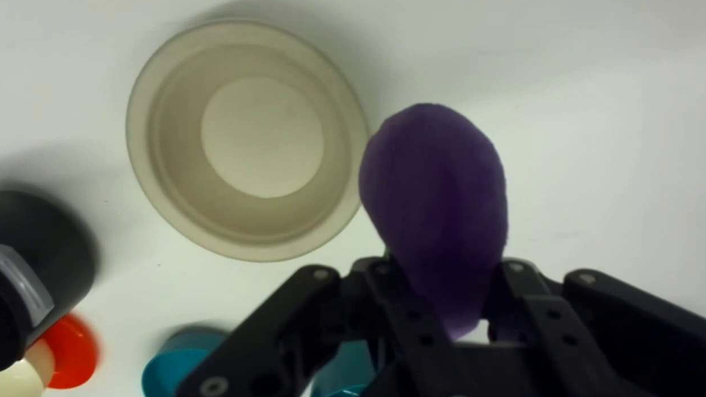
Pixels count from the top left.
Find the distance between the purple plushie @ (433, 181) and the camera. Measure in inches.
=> 4.9
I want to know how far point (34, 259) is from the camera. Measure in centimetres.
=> 28.3
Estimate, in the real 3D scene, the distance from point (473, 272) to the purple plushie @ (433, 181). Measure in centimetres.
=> 3.1
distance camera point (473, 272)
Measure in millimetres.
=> 128
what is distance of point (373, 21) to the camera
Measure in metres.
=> 0.260
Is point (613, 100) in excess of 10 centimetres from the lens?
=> yes
